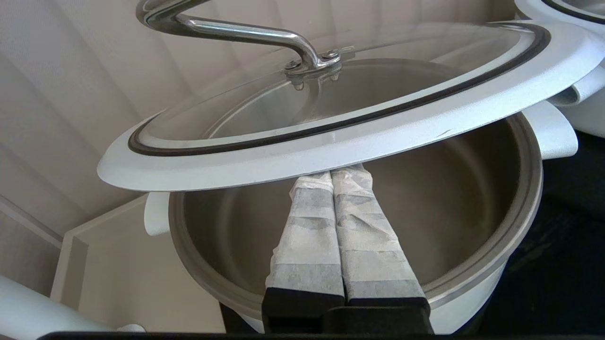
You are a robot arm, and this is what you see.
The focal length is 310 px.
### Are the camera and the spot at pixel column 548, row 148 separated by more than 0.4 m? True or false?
false

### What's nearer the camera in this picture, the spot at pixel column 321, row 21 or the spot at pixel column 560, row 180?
the spot at pixel column 560, row 180

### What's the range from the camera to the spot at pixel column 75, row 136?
0.411 m

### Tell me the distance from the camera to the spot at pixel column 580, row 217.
0.326 m

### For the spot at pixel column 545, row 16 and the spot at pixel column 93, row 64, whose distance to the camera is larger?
the spot at pixel column 93, row 64

